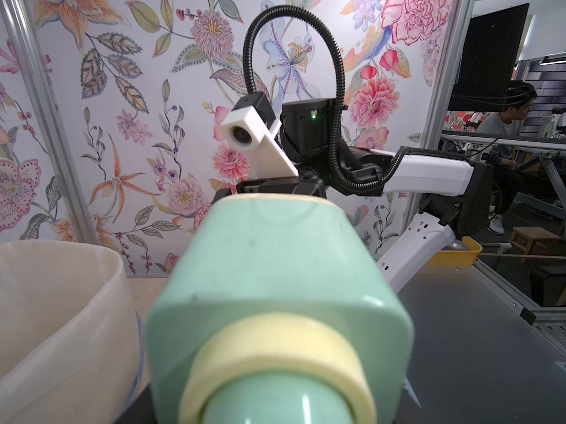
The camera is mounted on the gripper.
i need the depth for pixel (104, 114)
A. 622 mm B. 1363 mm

A. 622 mm

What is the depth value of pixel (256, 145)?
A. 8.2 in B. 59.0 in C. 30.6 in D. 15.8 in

A. 8.2 in

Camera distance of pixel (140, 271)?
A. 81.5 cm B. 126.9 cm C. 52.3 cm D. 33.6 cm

A. 81.5 cm

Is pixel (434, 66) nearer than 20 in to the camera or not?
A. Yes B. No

B. No

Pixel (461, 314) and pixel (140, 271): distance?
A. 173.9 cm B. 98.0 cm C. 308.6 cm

B. 98.0 cm

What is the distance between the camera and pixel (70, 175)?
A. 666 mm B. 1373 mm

A. 666 mm

